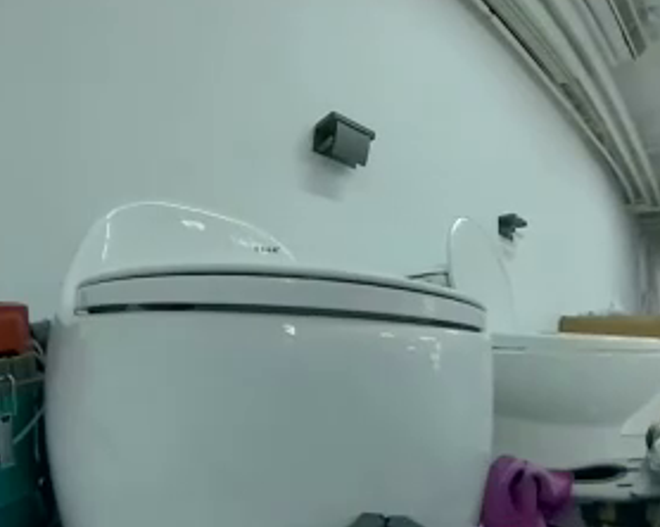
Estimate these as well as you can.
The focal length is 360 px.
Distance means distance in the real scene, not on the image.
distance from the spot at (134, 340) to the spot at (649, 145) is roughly 17 feet
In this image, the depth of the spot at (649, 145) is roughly 11 feet.
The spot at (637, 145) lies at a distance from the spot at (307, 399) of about 14 feet.
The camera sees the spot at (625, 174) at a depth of 11 feet.
